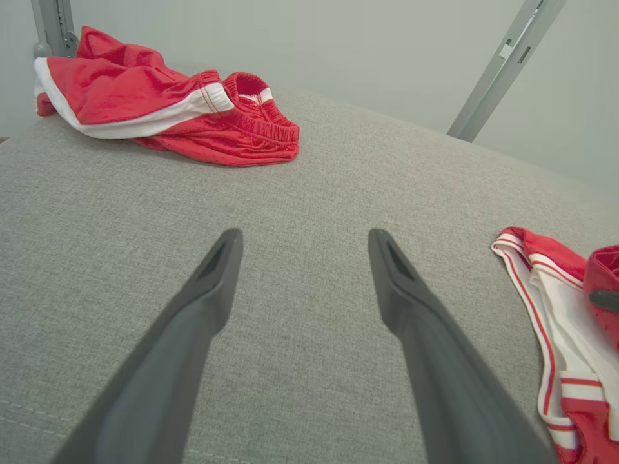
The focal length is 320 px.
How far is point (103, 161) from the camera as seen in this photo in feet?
0.802

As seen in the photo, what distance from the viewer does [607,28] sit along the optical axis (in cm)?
62.2

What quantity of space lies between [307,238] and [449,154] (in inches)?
11.12

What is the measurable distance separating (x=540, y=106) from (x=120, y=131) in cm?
88.9

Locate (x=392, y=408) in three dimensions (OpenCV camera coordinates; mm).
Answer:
(49, 104, 188)

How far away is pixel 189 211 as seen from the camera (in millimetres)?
230

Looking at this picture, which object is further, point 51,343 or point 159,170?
point 159,170

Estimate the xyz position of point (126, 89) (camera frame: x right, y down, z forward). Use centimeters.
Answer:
(-15.3, -11.9, 24.7)

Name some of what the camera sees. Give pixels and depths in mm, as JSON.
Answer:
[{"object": "shorts", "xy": [154, 104], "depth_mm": 245}, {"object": "jersey", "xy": [567, 335], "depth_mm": 239}]

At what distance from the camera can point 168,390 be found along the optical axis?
0.059 metres

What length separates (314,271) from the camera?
0.740 feet

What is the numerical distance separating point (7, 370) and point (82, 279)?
5.7 cm

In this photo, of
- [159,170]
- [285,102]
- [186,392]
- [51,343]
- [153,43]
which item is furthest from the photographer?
[153,43]

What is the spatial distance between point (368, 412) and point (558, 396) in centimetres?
14.0

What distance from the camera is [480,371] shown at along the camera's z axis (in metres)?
0.064

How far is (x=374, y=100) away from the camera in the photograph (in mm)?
769

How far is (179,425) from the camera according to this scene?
0.061 meters

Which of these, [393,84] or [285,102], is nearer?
[285,102]
